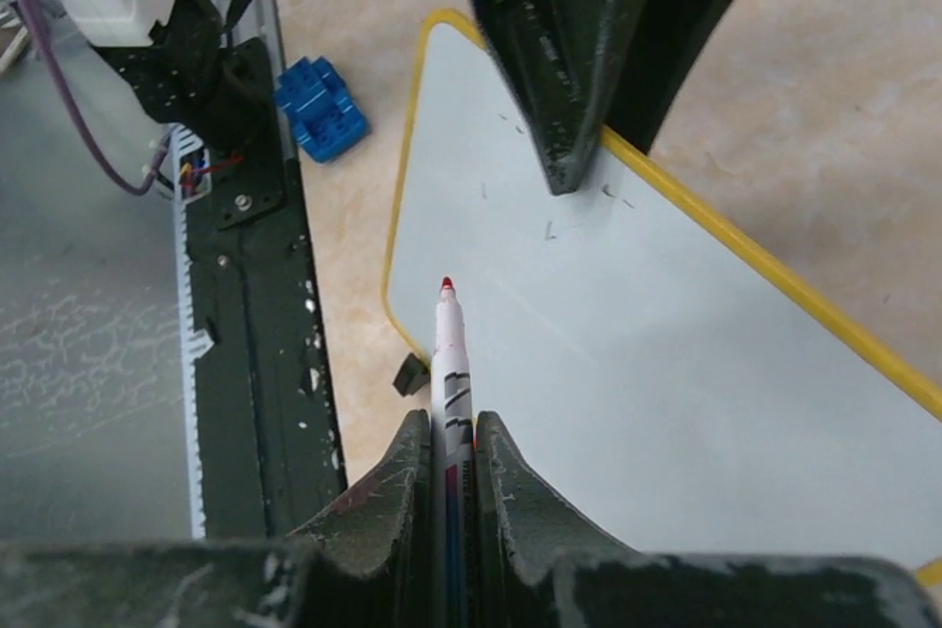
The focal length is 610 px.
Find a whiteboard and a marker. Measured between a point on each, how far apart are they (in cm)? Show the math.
Whiteboard: at (702, 417), depth ≈ 23.7 cm
Marker: at (448, 363), depth ≈ 15.2 cm
Gap in the image plane ≈ 9.8 cm
Depth gap = 23.7 - 15.2 = 8.5 cm
Distance = sqrt(gap in the image plane^2 + depth gap^2) = sqrt(9.8^2 + 8.5^2) = 13.0 cm
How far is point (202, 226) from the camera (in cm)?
54.3
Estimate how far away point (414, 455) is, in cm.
10.8
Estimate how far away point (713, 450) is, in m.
0.238
